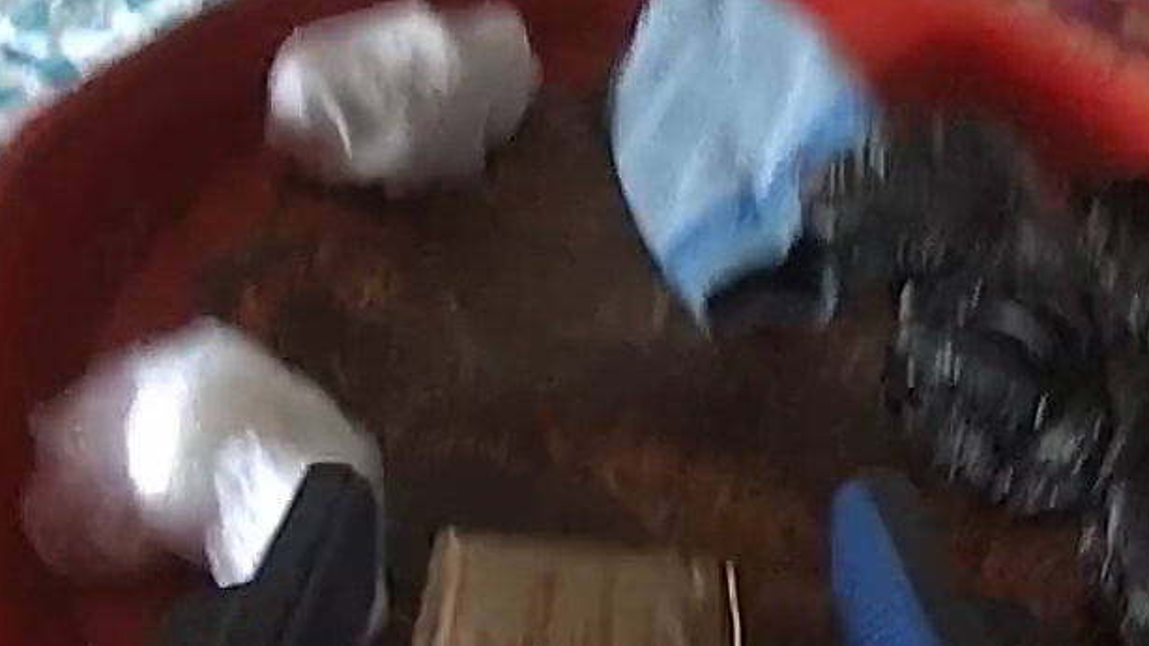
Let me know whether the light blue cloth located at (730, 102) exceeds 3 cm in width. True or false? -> true
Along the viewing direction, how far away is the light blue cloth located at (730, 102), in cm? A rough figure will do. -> 28 cm, roughly.
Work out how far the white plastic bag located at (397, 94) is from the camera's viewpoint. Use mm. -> It's 280 mm away.
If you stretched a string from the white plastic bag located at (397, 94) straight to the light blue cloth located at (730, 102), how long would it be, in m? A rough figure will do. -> Roughly 0.08 m in a straight line.
